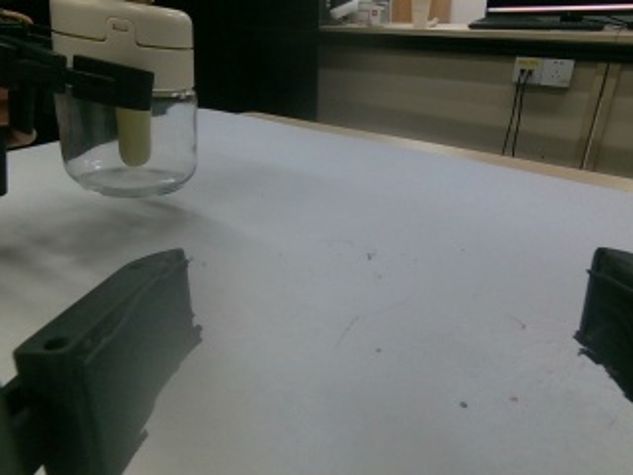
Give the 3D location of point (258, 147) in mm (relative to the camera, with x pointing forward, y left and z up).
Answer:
(502, 66, 104)

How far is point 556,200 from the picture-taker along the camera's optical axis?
13.72 inches

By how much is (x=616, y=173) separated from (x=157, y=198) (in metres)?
1.399

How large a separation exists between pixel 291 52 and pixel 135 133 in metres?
1.240

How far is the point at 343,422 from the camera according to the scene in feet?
0.561

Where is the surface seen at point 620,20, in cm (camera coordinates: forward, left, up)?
(119.4, -89.3, 63.8)

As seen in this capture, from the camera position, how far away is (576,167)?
1322 mm

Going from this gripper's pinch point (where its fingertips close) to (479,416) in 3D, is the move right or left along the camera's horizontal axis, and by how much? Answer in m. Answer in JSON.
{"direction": "right", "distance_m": 0.049}

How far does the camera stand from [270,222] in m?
0.331

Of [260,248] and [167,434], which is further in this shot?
[260,248]

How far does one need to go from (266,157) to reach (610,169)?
1.265m

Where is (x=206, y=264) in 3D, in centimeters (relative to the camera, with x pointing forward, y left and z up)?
(28.3, 7.0, -1.7)

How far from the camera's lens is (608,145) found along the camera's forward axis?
124.8 centimetres

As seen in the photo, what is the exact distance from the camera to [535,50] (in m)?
1.259

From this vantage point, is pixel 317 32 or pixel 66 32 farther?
pixel 317 32

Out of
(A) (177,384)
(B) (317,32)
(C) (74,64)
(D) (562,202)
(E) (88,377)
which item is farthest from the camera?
(B) (317,32)

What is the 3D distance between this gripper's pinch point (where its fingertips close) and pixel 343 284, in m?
0.146

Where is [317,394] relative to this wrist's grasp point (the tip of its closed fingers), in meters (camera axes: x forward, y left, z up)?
(0.073, 0.016, -0.059)

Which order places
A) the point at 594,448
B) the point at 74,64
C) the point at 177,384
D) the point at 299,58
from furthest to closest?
the point at 299,58 > the point at 74,64 > the point at 177,384 > the point at 594,448

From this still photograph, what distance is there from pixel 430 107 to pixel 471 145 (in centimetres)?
20.4

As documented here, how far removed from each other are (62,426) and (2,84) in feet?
0.714

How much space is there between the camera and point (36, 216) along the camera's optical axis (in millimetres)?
353

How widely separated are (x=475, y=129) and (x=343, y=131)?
39.97 inches

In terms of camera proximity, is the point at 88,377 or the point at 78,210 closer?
the point at 88,377

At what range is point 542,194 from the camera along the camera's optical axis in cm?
36.0

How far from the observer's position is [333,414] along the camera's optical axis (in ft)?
0.575

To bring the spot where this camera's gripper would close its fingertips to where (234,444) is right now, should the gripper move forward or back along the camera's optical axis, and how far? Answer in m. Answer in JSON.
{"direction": "forward", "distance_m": 0.055}
